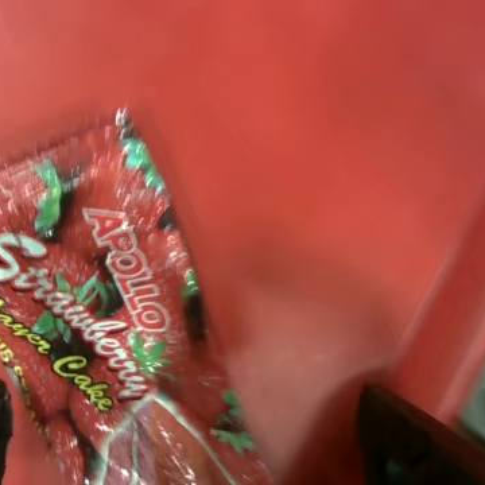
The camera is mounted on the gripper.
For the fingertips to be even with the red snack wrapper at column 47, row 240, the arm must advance 2 centimetres.
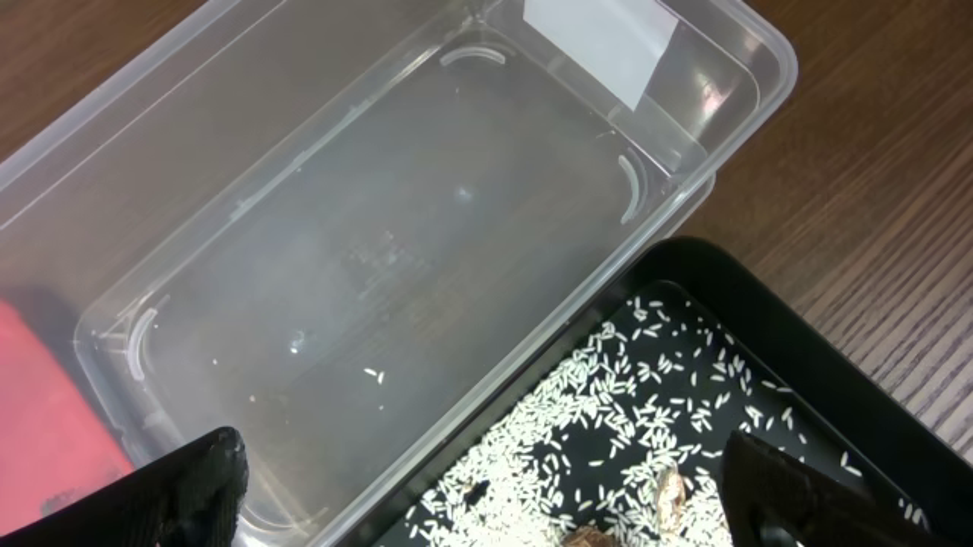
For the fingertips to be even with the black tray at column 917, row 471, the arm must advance 8 centimetres.
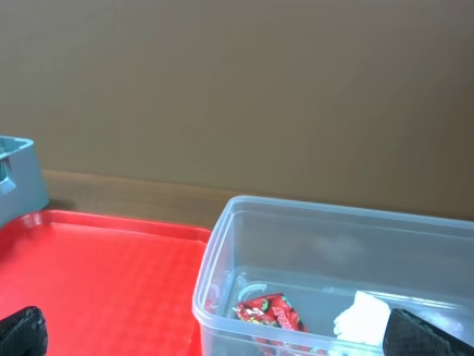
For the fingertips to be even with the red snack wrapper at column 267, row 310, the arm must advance 19 centimetres.
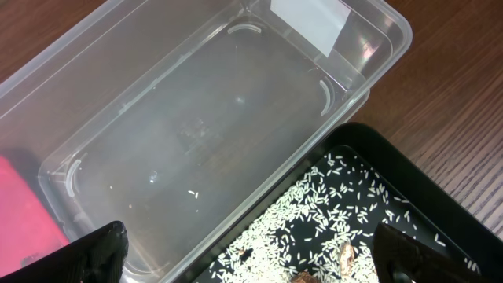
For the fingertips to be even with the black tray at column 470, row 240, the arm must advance 8 centimetres.
